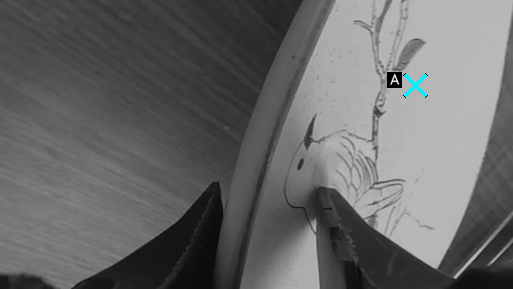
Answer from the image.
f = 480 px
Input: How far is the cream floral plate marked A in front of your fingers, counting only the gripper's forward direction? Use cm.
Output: Looks like 4.2 centimeters.
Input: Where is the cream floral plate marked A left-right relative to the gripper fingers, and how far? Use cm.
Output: About 5.1 centimeters right.
